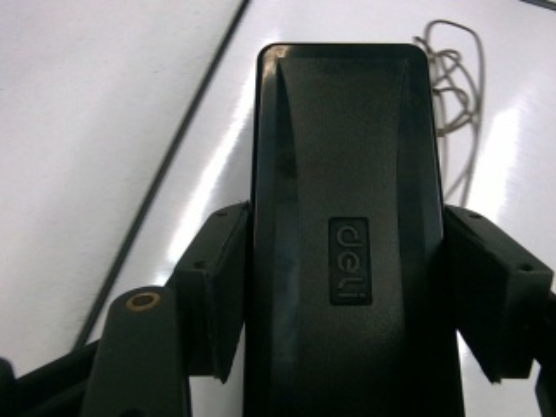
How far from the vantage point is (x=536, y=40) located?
14.0cm

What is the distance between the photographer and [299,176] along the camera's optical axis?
0.285 feet

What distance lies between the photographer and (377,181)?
0.279 feet

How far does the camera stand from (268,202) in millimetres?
86

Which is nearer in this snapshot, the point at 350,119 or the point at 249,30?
the point at 350,119

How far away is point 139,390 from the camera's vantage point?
4.8 centimetres

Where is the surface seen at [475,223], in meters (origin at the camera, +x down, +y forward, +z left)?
(0.003, 0.080, -0.044)

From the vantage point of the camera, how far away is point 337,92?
93 mm

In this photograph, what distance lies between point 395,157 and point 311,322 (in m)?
0.042

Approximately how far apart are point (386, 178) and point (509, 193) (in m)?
0.068

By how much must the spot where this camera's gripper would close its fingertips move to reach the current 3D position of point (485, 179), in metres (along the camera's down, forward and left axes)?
(-0.018, 0.014, -0.053)

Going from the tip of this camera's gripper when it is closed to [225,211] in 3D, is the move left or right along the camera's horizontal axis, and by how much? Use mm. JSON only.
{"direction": "left", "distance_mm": 32}

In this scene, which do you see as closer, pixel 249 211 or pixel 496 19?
pixel 249 211

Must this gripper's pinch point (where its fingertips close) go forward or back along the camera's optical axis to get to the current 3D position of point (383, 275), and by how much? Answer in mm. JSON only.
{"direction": "back", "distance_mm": 34}

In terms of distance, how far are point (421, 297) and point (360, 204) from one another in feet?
0.078

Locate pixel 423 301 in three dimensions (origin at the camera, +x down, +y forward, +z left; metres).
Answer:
(0.019, 0.076, -0.030)

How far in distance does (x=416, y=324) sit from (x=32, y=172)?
0.449 feet

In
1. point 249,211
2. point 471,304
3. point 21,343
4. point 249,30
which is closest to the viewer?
point 471,304

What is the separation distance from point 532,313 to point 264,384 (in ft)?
0.167

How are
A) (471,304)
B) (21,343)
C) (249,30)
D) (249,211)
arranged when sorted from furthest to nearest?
(249,30) > (21,343) > (249,211) > (471,304)

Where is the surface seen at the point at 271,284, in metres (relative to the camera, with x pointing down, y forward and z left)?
(0.016, 0.080, 0.001)

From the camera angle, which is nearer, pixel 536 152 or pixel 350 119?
pixel 350 119

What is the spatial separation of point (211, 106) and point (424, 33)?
3.46 inches

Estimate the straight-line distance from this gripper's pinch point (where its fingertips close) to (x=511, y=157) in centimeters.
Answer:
7.1

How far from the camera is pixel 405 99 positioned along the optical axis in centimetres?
9.1

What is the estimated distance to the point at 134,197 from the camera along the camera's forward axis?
0.444ft

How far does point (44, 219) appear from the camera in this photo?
0.136 meters
